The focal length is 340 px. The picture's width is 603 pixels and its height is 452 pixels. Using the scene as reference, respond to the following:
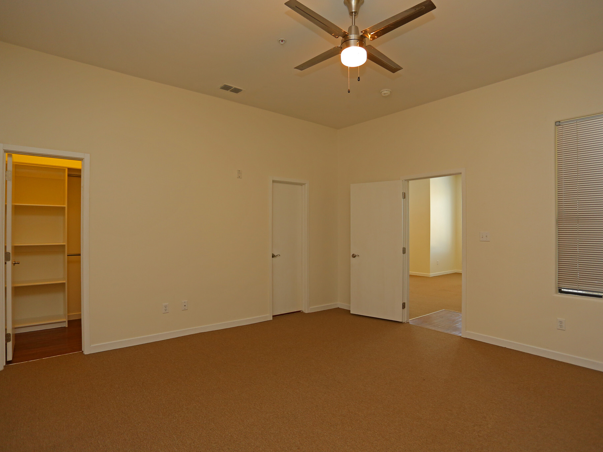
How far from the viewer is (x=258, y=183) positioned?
5.04 m

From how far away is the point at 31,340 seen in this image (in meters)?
4.13

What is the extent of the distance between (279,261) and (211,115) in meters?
2.36

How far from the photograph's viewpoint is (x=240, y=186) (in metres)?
4.84

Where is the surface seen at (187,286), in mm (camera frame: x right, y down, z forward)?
(-1442, 770, 4323)

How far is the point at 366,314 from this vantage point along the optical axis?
537cm

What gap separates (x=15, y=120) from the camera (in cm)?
328

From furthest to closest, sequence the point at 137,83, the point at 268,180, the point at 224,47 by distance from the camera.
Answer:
the point at 268,180 > the point at 137,83 > the point at 224,47

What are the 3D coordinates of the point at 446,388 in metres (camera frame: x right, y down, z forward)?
(1.24, 1.39, 2.93)

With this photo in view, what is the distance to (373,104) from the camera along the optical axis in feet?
15.7

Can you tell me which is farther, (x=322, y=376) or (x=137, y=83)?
(x=137, y=83)

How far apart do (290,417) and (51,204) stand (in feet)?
14.4

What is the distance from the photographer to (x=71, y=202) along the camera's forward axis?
5.09 meters

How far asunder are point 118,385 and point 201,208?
2.22m

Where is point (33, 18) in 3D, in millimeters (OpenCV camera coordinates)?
(-2244, -1735, 2853)

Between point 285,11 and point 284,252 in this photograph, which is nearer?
point 285,11

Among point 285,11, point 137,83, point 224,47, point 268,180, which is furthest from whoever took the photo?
point 268,180

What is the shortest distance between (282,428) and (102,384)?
170 centimetres

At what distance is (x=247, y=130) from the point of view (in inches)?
194

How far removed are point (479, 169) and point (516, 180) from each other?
1.45ft

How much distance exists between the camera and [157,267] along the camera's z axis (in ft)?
13.4

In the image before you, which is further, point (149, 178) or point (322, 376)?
point (149, 178)

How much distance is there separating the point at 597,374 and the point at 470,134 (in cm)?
284
